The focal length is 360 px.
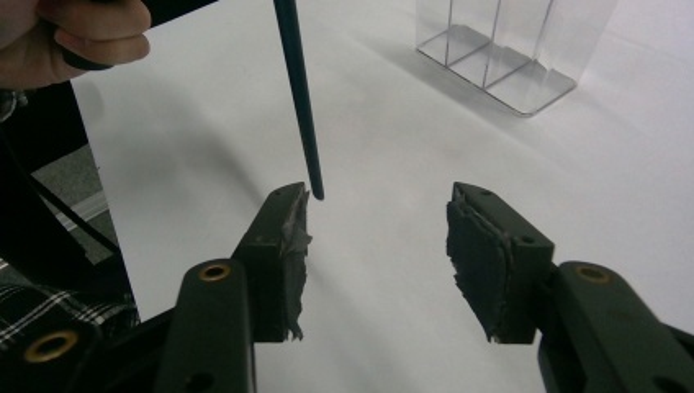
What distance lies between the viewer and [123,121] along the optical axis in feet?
1.065

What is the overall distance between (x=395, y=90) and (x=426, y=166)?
0.085m

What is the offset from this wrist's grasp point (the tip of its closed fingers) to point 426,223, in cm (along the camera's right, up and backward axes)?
(4.1, -1.0, -10.9)

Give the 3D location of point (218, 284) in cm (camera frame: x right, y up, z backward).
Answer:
(-2.5, -1.7, -6.8)

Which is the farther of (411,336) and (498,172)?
(498,172)

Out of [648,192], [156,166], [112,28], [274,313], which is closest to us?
[274,313]

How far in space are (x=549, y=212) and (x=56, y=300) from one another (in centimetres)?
32.7

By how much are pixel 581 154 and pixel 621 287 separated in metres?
0.205

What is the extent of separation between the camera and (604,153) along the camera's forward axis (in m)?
0.231

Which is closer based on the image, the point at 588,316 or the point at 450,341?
the point at 588,316

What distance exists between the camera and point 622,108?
0.823 ft

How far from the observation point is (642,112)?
246mm

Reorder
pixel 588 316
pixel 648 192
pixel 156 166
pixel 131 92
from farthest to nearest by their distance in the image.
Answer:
pixel 131 92 → pixel 156 166 → pixel 648 192 → pixel 588 316

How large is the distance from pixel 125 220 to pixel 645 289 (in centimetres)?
32.6

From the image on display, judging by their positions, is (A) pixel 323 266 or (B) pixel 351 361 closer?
(B) pixel 351 361

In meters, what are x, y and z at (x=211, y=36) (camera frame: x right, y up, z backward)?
(-0.148, 0.175, -0.390)

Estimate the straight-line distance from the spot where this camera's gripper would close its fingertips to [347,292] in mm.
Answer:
103

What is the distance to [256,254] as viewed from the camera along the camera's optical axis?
7.6 cm

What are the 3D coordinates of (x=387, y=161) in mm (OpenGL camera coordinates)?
(29, 25, -254)

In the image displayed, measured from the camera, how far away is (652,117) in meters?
0.243

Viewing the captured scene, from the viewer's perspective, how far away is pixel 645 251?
0.628 ft

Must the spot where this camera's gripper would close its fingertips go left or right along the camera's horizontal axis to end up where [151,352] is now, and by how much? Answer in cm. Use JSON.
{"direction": "left", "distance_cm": 4.5}

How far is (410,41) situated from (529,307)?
310 millimetres

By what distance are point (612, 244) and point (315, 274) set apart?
16.9 cm

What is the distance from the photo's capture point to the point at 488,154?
245 millimetres

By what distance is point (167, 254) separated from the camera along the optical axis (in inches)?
9.28

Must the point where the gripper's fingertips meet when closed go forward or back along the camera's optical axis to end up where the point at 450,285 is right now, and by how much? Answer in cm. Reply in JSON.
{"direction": "forward", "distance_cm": 8.4}
